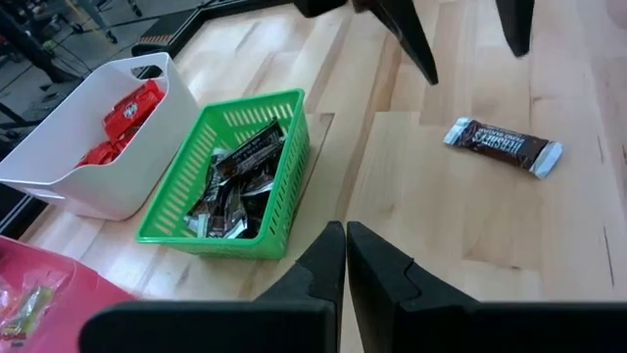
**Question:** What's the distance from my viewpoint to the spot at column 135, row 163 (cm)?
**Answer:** 33.3cm

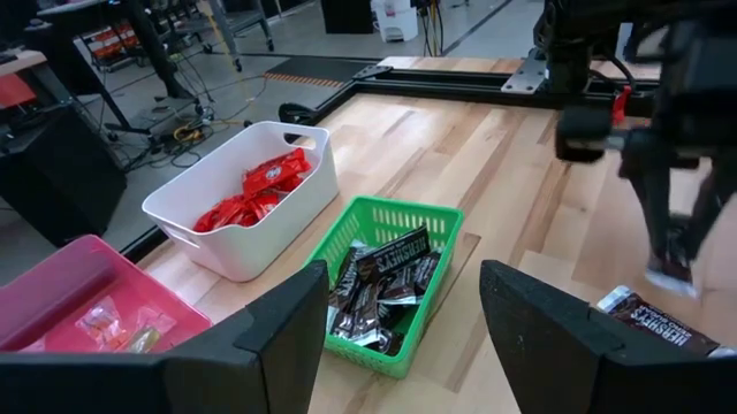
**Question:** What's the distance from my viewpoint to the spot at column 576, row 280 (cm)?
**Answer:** 31.8cm

